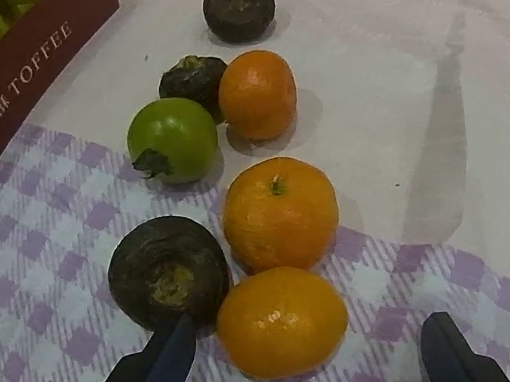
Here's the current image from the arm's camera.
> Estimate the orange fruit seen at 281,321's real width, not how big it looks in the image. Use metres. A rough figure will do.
0.04 m
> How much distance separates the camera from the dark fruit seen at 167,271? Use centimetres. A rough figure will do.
12 cm
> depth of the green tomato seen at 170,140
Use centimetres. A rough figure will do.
14 cm
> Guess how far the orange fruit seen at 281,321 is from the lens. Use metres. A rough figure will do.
0.11 m
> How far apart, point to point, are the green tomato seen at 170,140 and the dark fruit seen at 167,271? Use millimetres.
50 mm
